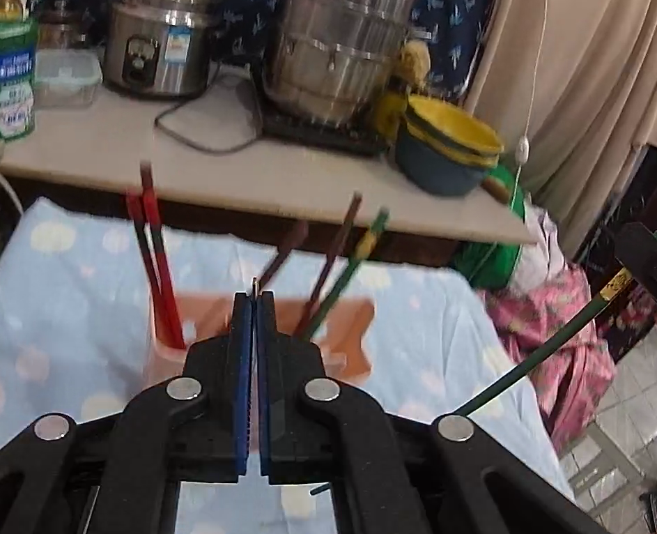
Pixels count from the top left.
depth difference (pixel x=329, y=167 farther than pixel x=116, y=140) (meters) = 0.176
closer to viewer pixel x=575, y=116 vs the green canister @ x=1, y=79 = green canister @ x=1, y=79
the rice cooker @ x=159, y=40 camera range (meters) = 0.684
the counter @ x=128, y=145 distance from lens (meters) = 0.632
the pink utensil holder @ x=167, y=354 depth value (meters) = 0.252
